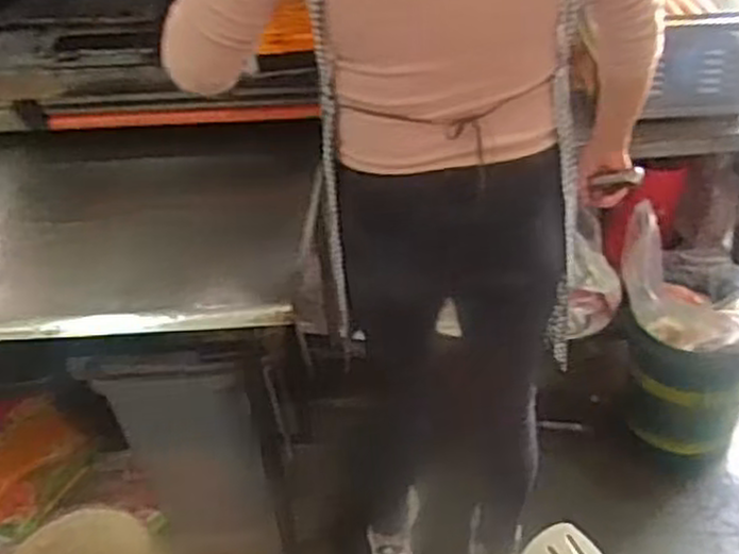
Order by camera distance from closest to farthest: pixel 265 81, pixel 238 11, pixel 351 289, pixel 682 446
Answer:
pixel 238 11, pixel 351 289, pixel 265 81, pixel 682 446

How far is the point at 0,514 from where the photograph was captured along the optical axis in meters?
1.80

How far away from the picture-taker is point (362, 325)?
1.47 m

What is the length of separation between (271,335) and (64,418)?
21.80 inches

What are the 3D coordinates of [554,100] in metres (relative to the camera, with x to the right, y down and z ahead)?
(0.247, -0.229, 1.045)

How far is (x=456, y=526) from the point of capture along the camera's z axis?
5.244ft

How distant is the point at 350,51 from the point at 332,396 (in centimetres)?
84.7

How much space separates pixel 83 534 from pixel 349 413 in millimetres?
547

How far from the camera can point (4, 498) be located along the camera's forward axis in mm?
1820

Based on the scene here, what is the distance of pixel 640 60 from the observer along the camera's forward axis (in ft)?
3.46

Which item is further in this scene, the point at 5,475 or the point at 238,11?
the point at 5,475

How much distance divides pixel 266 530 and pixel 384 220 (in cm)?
76.3

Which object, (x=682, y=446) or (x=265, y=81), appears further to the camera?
(x=682, y=446)

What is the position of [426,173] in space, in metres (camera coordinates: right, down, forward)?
(0.084, -0.137, 1.098)

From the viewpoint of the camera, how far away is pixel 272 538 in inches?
63.62

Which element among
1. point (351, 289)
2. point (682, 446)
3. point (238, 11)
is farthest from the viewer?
point (682, 446)

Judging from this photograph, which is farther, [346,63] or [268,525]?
[268,525]

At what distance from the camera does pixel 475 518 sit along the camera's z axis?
1565 mm

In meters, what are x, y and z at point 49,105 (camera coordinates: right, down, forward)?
(-0.585, -0.315, 1.601)

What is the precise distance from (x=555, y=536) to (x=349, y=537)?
1265 millimetres

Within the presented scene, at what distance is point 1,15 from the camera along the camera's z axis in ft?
6.00

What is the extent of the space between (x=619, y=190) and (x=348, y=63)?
20.44 inches

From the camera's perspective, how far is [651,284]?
1624mm
